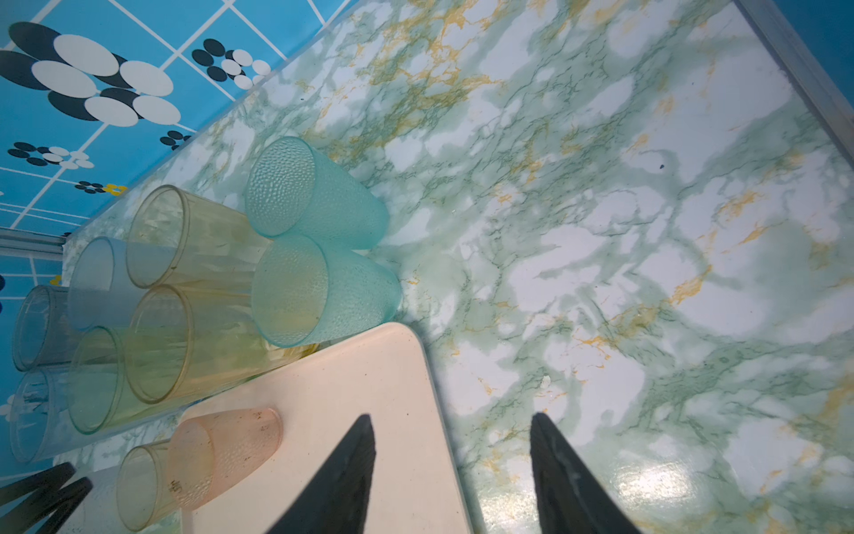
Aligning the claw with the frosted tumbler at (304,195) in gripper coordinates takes 109 mm to the left and 26 mm up.
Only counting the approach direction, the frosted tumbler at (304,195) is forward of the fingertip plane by 163 mm.
